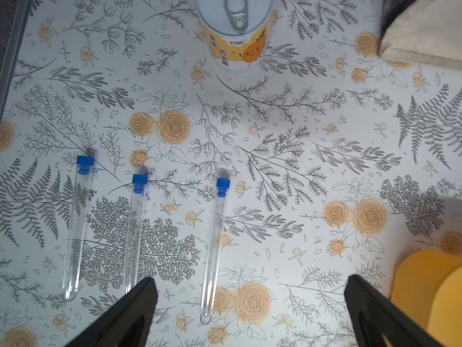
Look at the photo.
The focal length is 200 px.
The gap from the gripper tips to the test tube @ 85,161 is around 24.2 cm.
The distance from the fingertips to the outer tube @ 214,249 is 14.6 cm.
